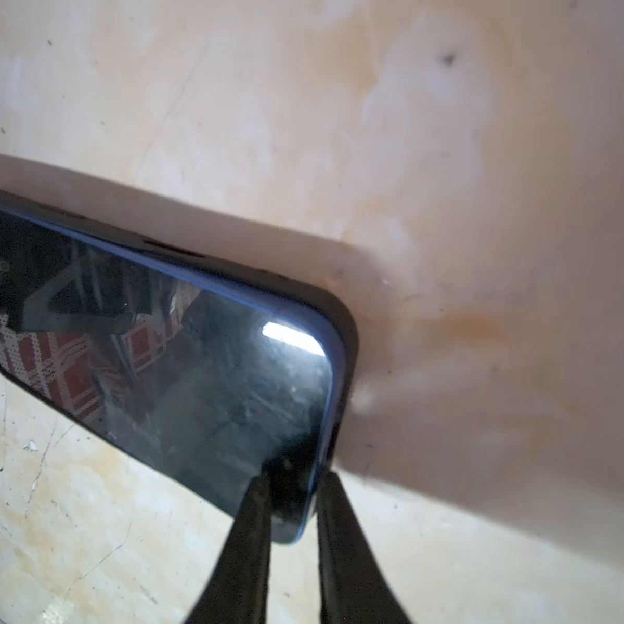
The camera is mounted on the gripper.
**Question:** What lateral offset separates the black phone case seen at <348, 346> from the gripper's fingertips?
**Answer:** 14 mm to the right

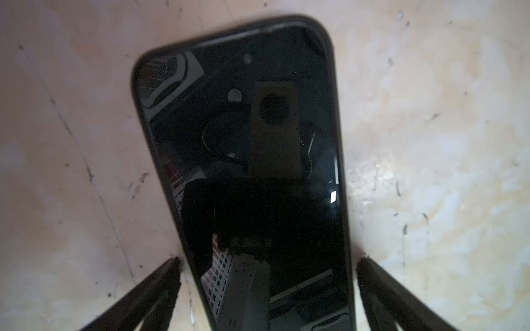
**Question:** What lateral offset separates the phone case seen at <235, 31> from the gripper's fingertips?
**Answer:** 11 mm to the left

